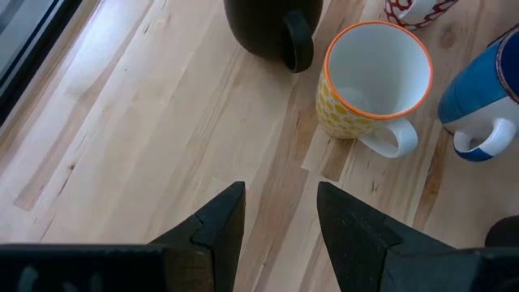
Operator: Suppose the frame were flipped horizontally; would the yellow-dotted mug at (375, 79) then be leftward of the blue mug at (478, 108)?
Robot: No
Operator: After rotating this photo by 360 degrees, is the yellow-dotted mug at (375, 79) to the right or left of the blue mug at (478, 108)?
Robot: Left
